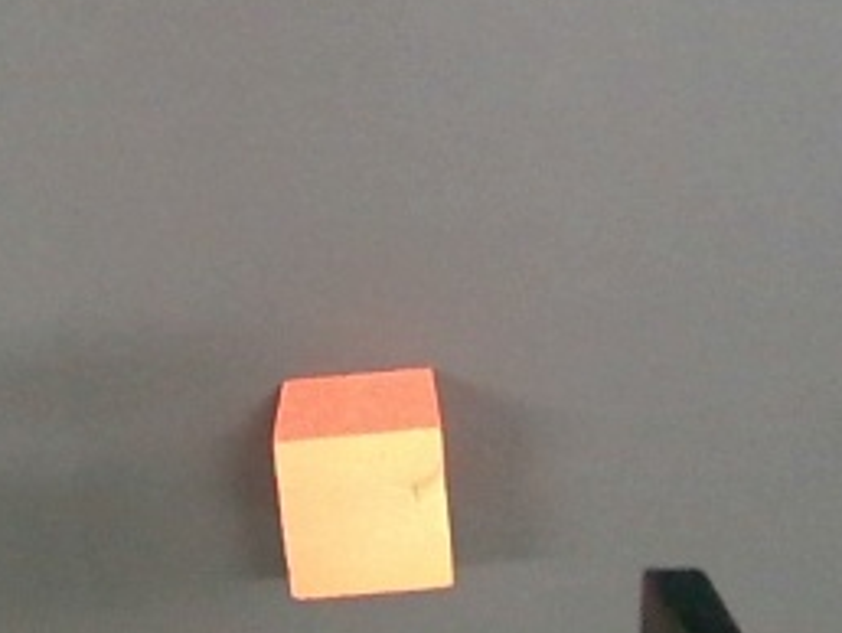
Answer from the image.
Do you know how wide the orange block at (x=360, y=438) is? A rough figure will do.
Looks like 6 centimetres.
